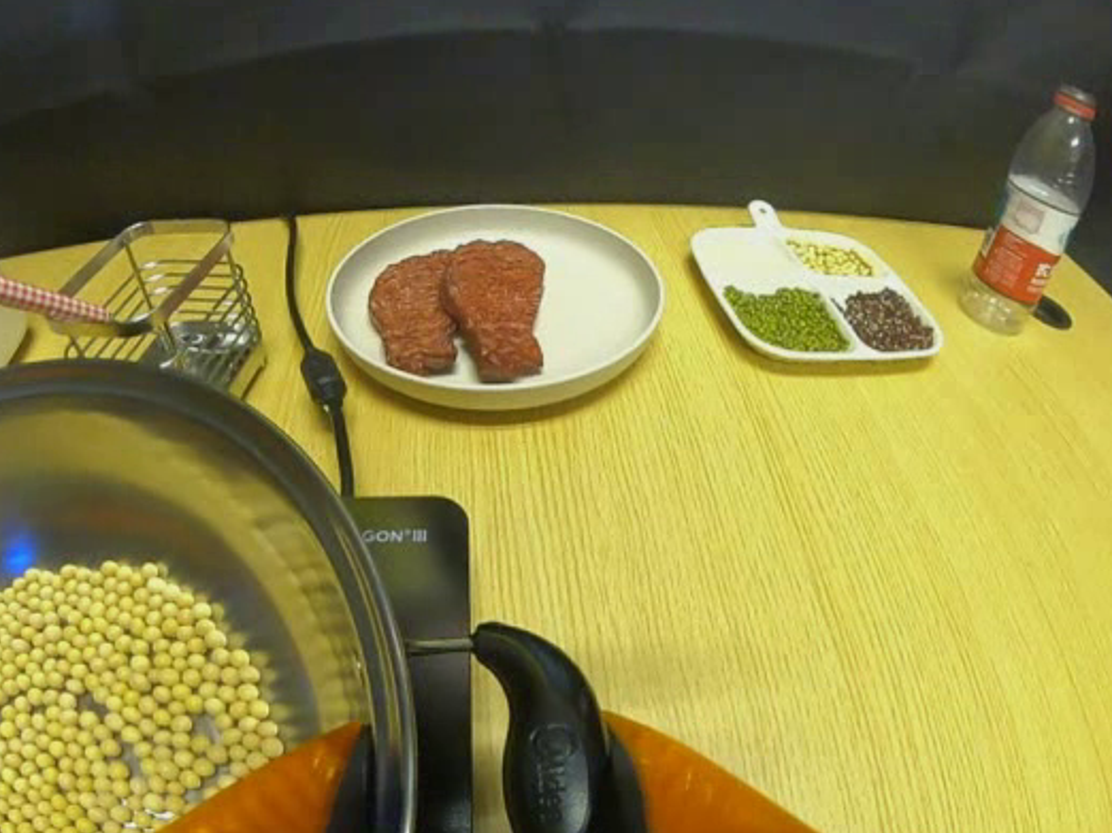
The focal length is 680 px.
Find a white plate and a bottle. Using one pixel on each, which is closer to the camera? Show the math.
White plate: at (599, 307), depth ≈ 41.4 cm
Bottle: at (1017, 237), depth ≈ 34.3 cm
Comparison: 34.3 < 41.4
Closer to the camera: bottle
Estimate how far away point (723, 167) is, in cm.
48.4
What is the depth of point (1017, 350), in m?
0.383
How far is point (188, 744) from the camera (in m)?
0.172
